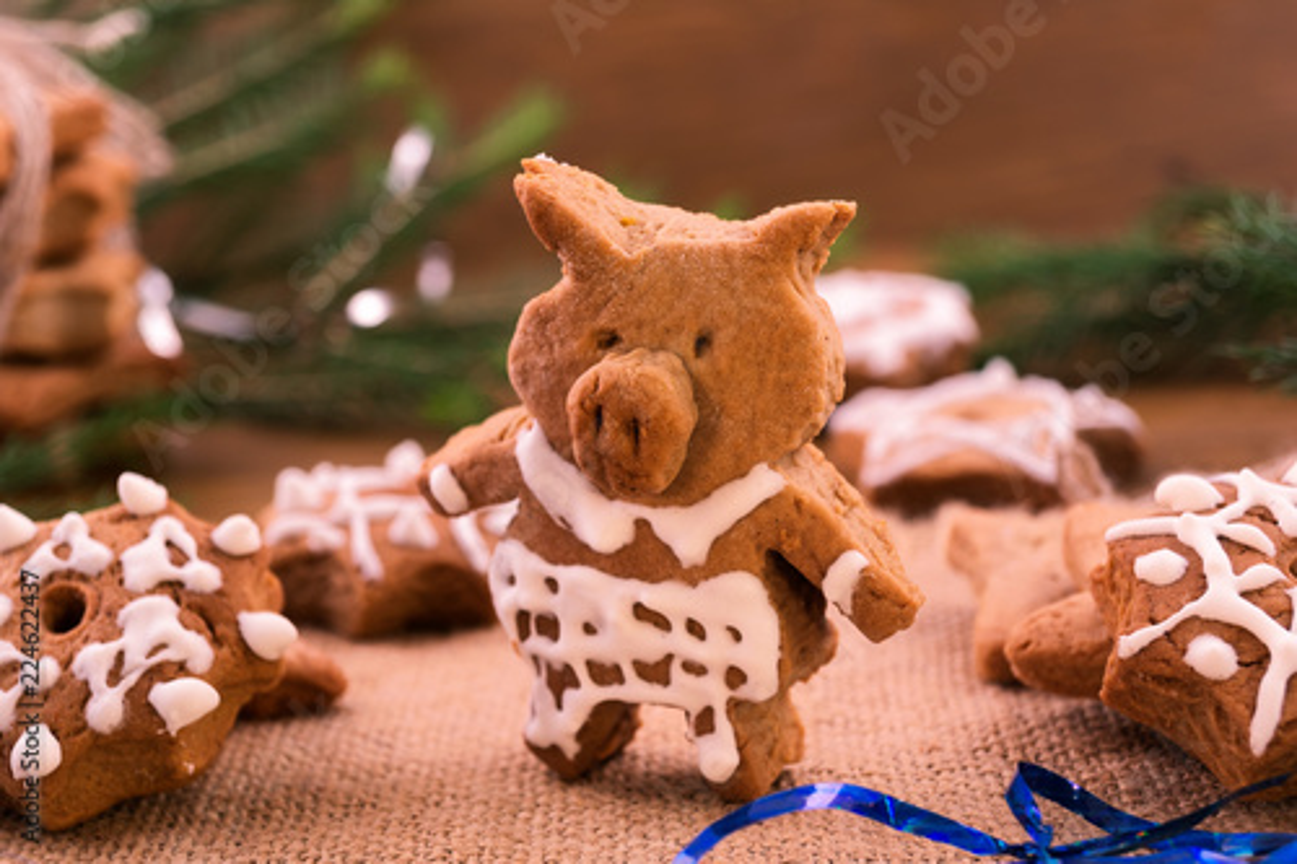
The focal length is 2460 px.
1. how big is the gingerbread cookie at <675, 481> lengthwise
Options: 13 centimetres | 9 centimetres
9 centimetres
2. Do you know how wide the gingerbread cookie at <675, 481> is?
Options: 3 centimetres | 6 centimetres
6 centimetres
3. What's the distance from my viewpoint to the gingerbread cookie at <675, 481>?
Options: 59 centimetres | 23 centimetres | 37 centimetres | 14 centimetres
37 centimetres
